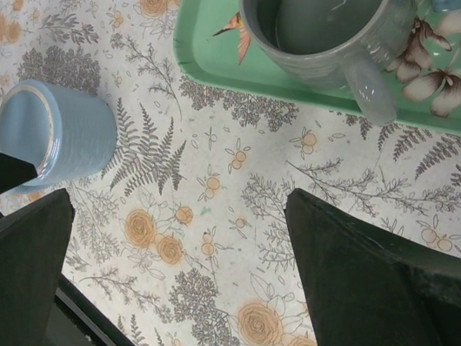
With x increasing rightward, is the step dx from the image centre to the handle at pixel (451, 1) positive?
Yes
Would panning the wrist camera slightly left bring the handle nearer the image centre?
No
